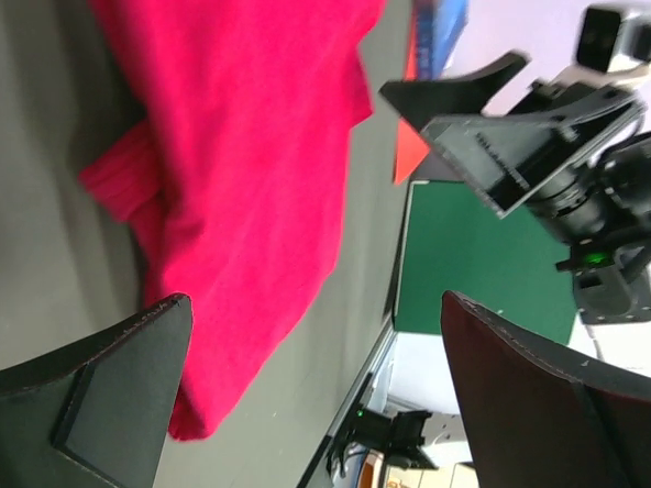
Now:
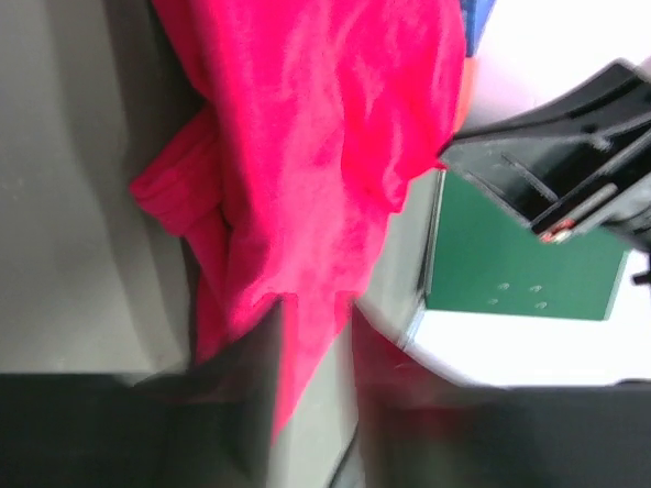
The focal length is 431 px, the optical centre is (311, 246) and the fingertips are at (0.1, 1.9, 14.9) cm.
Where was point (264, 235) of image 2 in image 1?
[198, 220]
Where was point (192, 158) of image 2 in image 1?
[137, 151]
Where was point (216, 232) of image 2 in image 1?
[155, 218]
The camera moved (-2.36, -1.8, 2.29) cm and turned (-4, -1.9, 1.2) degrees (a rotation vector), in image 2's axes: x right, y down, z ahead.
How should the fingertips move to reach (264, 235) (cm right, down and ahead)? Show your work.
In image 1: (198, 220)
Lens distortion: small
Without the rotation = (198, 220) rotated by (4, 1.9, -1.2) degrees = (212, 192)
Parallax in x = 212 - 264 = -52 px
Pixels from centre = 212 - 311 = -99 px
Depth = (focal length · move right - pixels from centre · move ahead) / parallax = (431 · (-2.36) - (-99) · 2.29) / (-52) = (-1017.16 - (-226.71)) / (-52) = -790.45 / (-52) = 15.2 cm
Right of the camera = (x - centre x) · depth / focal length = (264 - 311) · 15.2 / 431 = -1.7 cm
Down from the camera = (y - centre y) · depth / focal length = (235 - 246) · 15.2 / 431 = -0.4 cm
From the fingertips = (right, down, depth) - fingertips = (-1.7, -0.4, 15.2) - (0.1, 1.9, 14.9) = (-1.8, -2.3, 0.3) cm
Between the fingers? no
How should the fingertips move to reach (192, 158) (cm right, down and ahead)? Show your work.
In image 1: (137, 151)
Lens distortion: small
Without the rotation = (137, 151) rotated by (4, 1.9, -1.2) degrees = (148, 124)
Parallax in x = 148 - 192 = -44 px
Pixels from centre = 148 - 311 = -163 px
Depth = (focal length · move right - pixels from centre · move ahead) / parallax = (431 · (-2.36) - (-163) · 2.29) / (-44) = (-1017.16 - (-373.27)) / (-44) = -643.89 / (-44) = 14.6 cm
Right of the camera = (x - centre x) · depth / focal length = (192 - 311) · 14.6 / 431 = -4.0 cm
Down from the camera = (y - centre y) · depth / focal length = (158 - 246) · 14.6 / 431 = -3.0 cm
From the fingertips = (right, down, depth) - fingertips = (-4.0, -3.0, 14.6) - (0.1, 1.9, 14.9) = (-4.1, -4.9, -0.3) cm
Between the fingers? no
